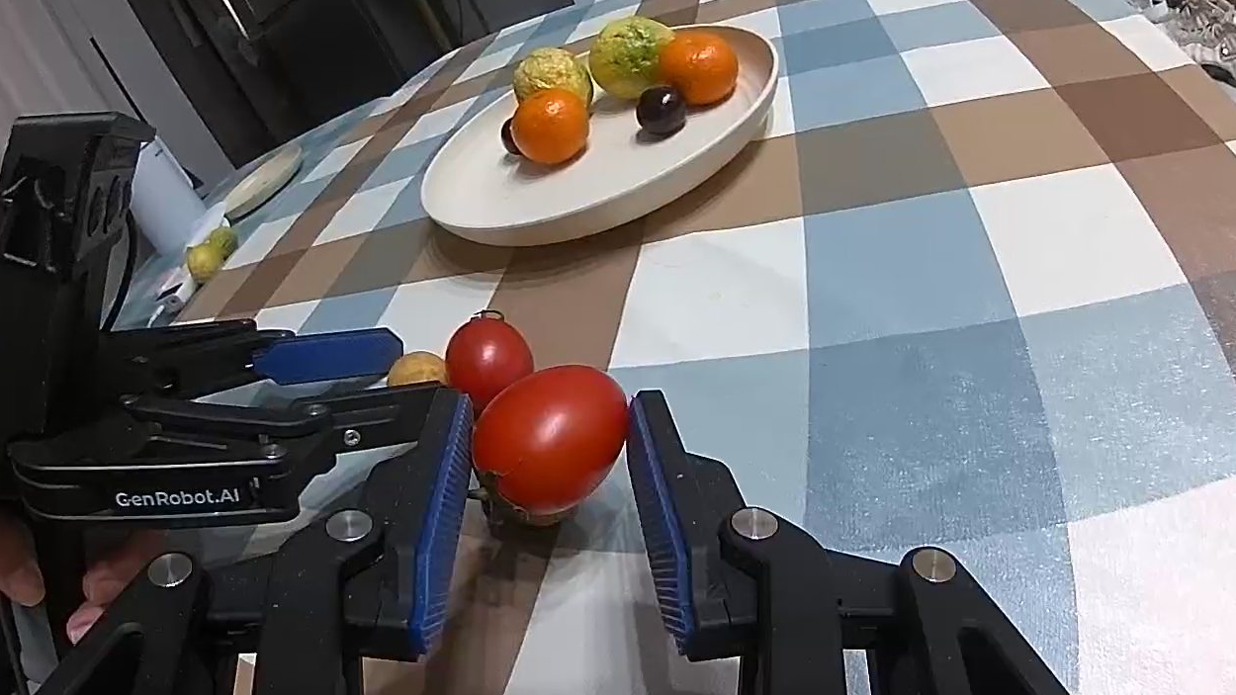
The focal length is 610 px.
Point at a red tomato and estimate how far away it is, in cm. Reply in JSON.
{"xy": [549, 437], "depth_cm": 11.5}
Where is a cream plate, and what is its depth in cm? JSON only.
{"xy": [478, 192], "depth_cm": 33.8}
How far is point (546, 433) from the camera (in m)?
0.115
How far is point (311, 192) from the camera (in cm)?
53.4
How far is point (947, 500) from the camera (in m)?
0.111
